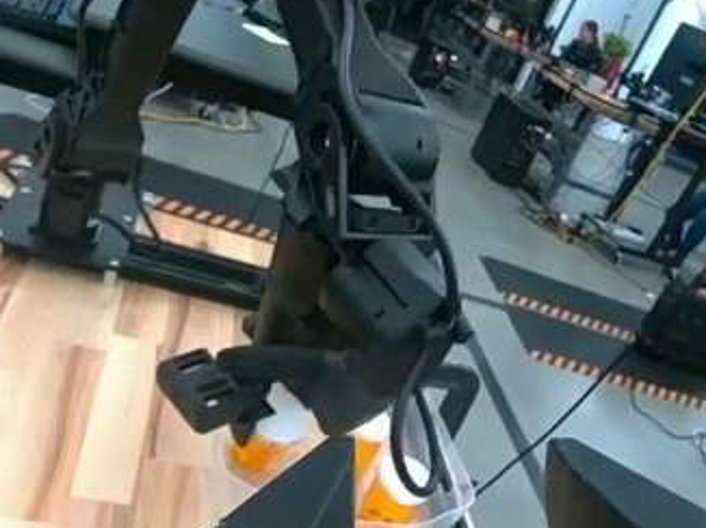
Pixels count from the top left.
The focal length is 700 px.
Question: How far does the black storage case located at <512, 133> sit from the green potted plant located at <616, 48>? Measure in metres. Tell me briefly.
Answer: Approximately 0.95 m.

